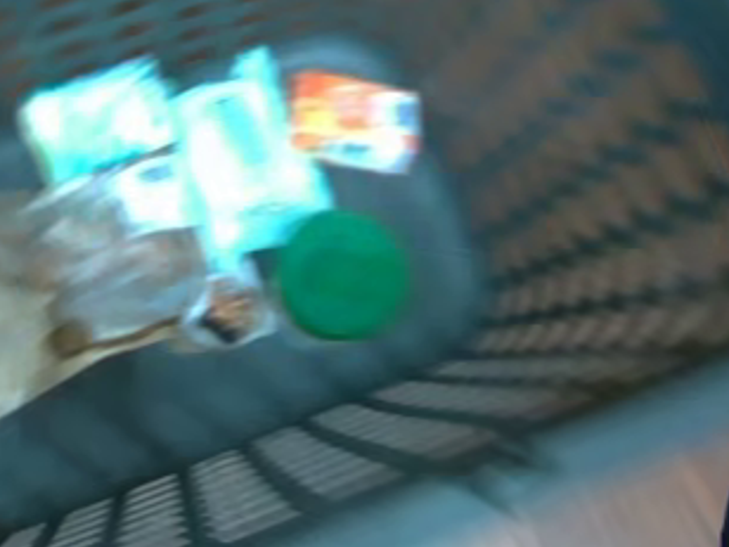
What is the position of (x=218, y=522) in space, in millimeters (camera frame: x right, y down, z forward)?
(-52, 88, 275)

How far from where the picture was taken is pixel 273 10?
0.438m

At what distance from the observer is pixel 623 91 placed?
0.341 m

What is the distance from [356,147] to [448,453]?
0.839 feet

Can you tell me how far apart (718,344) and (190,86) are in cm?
33.2

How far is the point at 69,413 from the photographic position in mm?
431

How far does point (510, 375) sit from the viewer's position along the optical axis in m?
0.392

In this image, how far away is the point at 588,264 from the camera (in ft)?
1.300

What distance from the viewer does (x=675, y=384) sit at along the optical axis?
24.7 cm

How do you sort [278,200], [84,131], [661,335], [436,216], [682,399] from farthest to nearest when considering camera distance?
1. [436,216]
2. [278,200]
3. [84,131]
4. [661,335]
5. [682,399]

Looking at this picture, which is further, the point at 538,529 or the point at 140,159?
the point at 538,529

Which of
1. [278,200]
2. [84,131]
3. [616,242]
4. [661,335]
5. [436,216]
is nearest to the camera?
[661,335]

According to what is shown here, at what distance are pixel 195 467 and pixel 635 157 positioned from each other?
0.892ft

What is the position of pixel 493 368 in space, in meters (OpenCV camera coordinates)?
(0.066, 0.049, 0.423)

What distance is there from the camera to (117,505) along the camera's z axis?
386 mm

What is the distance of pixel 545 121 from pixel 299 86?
15.9 cm

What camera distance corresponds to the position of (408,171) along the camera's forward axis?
1.651ft

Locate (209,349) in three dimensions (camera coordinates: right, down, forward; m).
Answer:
(-0.093, 0.045, 0.456)

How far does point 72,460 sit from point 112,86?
0.217m

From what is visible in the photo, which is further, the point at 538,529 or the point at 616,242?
the point at 538,529

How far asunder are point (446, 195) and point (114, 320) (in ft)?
0.729

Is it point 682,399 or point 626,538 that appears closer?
point 682,399

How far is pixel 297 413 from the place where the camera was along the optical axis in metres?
0.461
